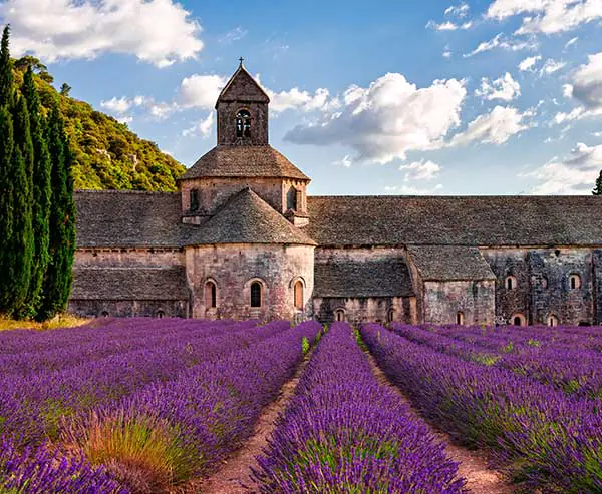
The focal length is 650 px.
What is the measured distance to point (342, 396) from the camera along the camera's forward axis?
712cm

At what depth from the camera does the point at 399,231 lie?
1421 inches

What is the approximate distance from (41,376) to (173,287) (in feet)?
79.0

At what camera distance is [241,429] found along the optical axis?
7.61 meters

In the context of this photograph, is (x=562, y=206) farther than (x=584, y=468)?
Yes

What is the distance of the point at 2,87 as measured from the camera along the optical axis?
24234 millimetres

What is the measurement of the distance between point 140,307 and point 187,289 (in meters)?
2.41

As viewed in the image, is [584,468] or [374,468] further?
[584,468]

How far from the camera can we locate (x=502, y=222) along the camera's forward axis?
124ft

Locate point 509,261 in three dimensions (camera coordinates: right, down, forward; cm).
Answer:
(1164, 79, 3619)

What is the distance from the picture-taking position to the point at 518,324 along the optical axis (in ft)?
118

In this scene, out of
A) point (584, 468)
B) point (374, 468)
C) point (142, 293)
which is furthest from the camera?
point (142, 293)

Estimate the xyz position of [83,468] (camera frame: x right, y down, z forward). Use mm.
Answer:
(-1344, 1372, 4004)

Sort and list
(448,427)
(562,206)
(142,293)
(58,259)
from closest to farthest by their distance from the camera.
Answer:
(448,427) < (58,259) < (142,293) < (562,206)

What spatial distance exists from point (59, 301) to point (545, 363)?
2114cm

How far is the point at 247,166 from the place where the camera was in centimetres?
3619

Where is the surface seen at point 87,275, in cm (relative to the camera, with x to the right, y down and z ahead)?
(-1076, 142, 3266)

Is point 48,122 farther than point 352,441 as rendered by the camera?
Yes

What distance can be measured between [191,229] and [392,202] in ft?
40.0

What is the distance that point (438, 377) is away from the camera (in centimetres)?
944

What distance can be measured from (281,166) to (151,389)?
29.6 metres

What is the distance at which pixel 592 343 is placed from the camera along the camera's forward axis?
16.4m

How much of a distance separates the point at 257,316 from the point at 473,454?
77.8 feet
